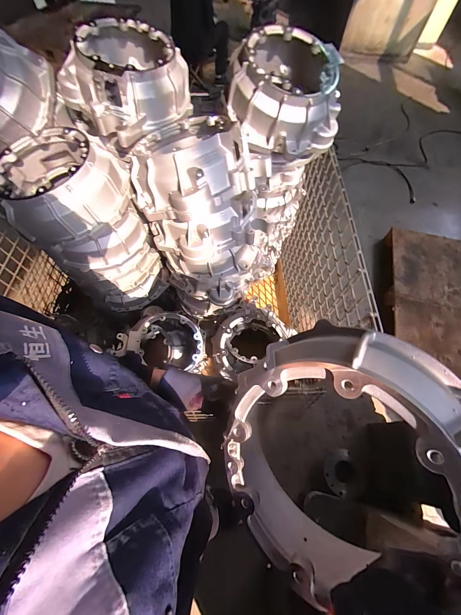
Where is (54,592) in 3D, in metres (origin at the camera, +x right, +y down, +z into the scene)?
(-0.097, 0.157, 0.136)

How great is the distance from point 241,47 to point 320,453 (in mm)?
1495

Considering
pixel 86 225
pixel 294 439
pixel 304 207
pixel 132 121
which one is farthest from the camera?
pixel 294 439

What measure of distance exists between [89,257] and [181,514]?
65.7cm

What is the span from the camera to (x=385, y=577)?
20.6 centimetres

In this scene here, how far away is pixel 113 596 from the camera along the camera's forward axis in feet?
0.48

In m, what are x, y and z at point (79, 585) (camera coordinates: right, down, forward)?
(-0.089, 0.164, 0.146)

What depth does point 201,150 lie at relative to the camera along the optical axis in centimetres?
55.9

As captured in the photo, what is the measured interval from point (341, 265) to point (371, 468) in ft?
3.03

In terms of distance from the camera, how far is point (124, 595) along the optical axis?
149 millimetres

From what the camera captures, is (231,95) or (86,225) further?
(231,95)

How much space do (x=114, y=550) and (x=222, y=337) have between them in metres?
0.76

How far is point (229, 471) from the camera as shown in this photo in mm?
319

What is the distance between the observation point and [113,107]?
0.63 m

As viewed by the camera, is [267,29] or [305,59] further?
[305,59]

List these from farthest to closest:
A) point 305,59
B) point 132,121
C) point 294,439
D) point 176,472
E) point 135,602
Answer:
1. point 294,439
2. point 305,59
3. point 132,121
4. point 176,472
5. point 135,602

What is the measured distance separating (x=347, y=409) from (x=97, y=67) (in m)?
1.62

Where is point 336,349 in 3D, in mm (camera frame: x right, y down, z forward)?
(124, 49, 288)

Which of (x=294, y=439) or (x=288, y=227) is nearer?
(x=288, y=227)

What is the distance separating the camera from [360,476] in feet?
3.44

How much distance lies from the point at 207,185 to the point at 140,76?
31.0 centimetres

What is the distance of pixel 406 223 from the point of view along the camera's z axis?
2.00m

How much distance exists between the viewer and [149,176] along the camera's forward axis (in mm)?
583
